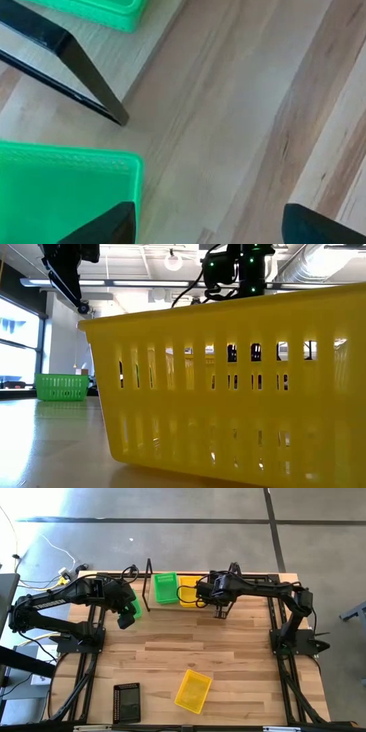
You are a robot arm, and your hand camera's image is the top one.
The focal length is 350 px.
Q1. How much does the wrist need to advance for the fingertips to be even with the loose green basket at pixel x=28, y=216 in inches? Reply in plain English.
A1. The fingertips would come level with the loose green basket at pixel x=28, y=216 after a forward move of 7.0 in.

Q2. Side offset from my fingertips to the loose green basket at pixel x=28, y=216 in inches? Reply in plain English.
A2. Compared with the fingertips, the loose green basket at pixel x=28, y=216 sits off to the side by 5.8 in to the left.

